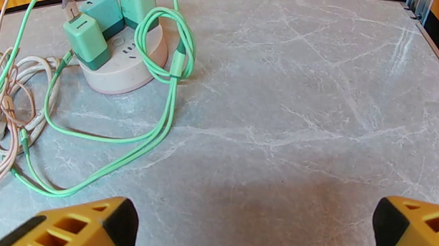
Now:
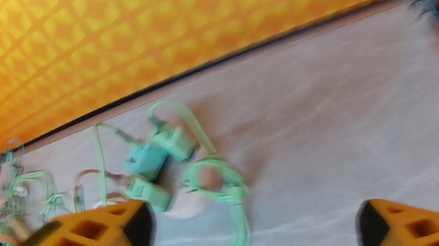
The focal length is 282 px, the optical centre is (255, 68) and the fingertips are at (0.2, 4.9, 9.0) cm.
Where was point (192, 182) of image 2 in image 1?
[138, 44]
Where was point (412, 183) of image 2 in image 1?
[377, 133]
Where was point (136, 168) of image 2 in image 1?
[88, 8]
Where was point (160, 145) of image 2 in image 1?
out of view
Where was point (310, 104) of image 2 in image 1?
[283, 34]
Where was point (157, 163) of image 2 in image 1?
[111, 19]
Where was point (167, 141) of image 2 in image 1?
out of view
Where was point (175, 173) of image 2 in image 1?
[124, 39]
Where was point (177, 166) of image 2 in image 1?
[130, 34]
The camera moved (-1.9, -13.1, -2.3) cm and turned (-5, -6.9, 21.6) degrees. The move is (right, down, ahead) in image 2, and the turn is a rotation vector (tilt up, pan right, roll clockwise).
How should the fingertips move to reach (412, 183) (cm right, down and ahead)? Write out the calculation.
Same point in image 1: (377, 133)
Lens distortion: too large to triangulate
Depth ≈ 23.9 cm
Right of the camera ≈ 16.5 cm
Down from the camera ≈ 12.0 cm
From the fingertips = (right, down, depth) - fingertips = (16.5, 12.0, 23.9) - (0.2, 4.9, 9.0) = (16.3, 7.1, 14.9) cm
Is that point where the fingertips would close? no
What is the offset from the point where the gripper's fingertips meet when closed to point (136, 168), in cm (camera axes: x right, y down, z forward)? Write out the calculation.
Same point in image 1: (88, 8)
Lens distortion: too large to triangulate
Depth ≈ 27.5 cm
Right of the camera ≈ -13.1 cm
Down from the camera ≈ 11.0 cm
From the fingertips = (right, down, depth) - fingertips = (-13.1, 11.0, 27.5) - (0.2, 4.9, 9.0) = (-13.3, 6.1, 18.5) cm
Is that point where the fingertips would close? no
